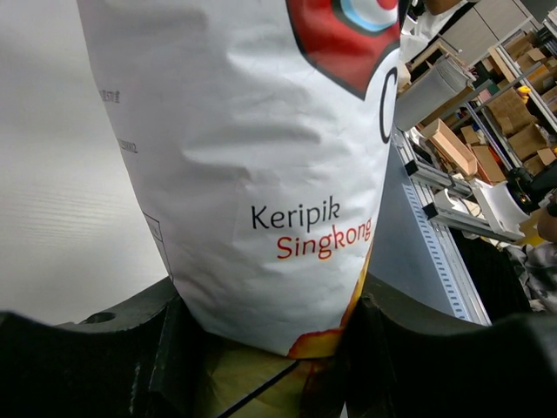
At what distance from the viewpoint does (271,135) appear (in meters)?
0.063

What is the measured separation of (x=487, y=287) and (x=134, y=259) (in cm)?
74.9

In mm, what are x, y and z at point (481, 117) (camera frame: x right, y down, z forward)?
(2558, -1204, 4256)

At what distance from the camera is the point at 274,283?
76mm

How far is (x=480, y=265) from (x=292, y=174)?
0.865 m

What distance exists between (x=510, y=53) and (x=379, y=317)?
5.335 metres

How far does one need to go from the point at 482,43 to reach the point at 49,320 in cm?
541.6

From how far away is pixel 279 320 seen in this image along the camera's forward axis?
0.267 feet

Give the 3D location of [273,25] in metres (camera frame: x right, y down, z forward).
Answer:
(-0.001, -0.031, 0.056)

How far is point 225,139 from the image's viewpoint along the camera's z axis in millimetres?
62

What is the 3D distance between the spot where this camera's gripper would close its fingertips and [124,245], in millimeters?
212

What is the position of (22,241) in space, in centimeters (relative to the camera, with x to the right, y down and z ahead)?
(-20.1, 2.3, 26.2)

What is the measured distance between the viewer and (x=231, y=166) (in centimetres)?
6.4

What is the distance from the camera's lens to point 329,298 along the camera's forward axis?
8.3 centimetres

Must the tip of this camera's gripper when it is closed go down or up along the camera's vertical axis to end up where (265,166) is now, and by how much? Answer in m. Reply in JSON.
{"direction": "up", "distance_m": 0.028}

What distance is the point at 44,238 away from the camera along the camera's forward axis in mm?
272

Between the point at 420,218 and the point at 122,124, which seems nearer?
the point at 122,124

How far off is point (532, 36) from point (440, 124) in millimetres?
2443

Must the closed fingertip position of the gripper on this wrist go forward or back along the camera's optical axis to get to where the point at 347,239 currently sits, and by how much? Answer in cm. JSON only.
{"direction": "back", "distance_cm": 7.1}

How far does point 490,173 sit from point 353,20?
4.425 meters

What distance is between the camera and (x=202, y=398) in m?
0.096

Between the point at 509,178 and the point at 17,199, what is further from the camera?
the point at 509,178

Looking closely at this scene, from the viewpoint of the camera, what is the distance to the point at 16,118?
0.306 m

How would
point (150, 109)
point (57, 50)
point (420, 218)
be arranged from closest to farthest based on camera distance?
point (150, 109) → point (57, 50) → point (420, 218)

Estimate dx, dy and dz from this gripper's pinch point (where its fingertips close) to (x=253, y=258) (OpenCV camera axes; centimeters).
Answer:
(-0.4, -0.9, -7.6)

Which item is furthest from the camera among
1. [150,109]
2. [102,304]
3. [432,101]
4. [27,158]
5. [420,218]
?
[432,101]

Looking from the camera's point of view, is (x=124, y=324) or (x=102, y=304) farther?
(x=102, y=304)
